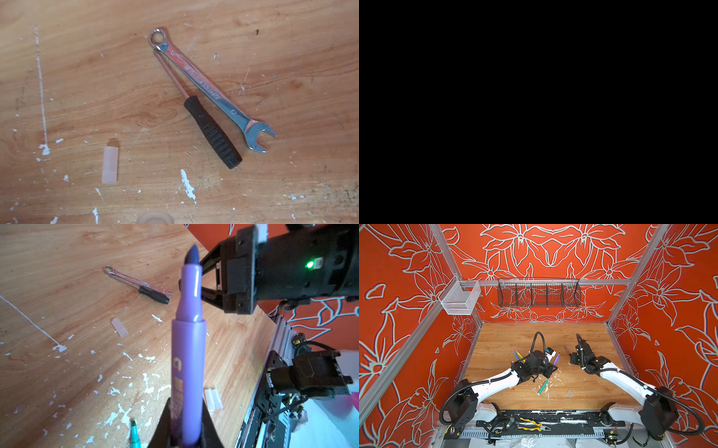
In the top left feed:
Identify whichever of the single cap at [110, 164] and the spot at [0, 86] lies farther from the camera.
spot at [0, 86]
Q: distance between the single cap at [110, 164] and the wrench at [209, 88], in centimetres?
12.5
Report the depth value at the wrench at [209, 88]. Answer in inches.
9.1
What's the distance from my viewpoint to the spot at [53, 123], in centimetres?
25.8
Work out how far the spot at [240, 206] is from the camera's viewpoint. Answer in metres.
0.205
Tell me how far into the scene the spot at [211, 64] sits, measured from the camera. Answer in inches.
9.5
